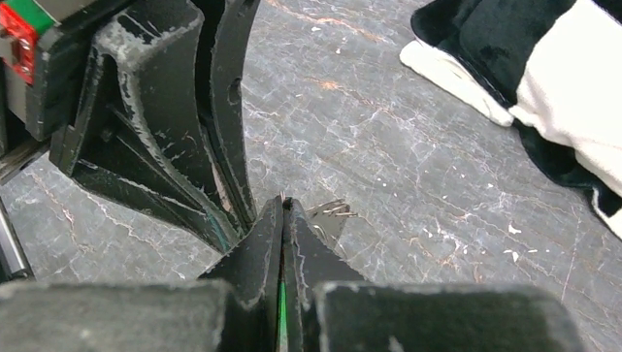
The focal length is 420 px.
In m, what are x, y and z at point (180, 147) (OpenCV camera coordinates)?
(-0.038, -0.008, 0.118)

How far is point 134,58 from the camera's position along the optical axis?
0.261 feet

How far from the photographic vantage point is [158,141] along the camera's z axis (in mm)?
106

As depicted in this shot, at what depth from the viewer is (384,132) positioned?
1.411 feet

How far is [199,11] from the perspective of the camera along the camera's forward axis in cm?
9.0

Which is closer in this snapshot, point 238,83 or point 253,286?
point 253,286

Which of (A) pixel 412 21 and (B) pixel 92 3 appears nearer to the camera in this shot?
(B) pixel 92 3

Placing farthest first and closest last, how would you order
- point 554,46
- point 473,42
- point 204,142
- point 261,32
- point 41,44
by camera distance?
point 261,32, point 473,42, point 554,46, point 204,142, point 41,44

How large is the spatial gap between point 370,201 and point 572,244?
0.583 feet

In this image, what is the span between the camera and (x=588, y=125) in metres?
0.353

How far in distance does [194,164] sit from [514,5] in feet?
1.257

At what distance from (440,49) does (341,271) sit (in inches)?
16.60

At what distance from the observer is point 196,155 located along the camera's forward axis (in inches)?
4.98

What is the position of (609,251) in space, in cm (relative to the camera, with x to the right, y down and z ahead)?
(25.7, 6.5, 37.5)

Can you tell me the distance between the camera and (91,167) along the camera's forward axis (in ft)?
0.465

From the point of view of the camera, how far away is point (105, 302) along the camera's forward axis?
0.032 m

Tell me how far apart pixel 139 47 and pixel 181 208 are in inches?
3.43

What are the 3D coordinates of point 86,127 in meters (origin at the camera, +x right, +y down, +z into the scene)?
(-0.061, -0.013, 0.110)

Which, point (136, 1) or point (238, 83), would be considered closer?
point (136, 1)

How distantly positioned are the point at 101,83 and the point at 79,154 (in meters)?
0.047

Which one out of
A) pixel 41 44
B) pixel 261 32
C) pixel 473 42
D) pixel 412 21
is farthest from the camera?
pixel 261 32

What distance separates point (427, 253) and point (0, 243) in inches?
14.16

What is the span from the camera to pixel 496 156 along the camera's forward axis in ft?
1.387
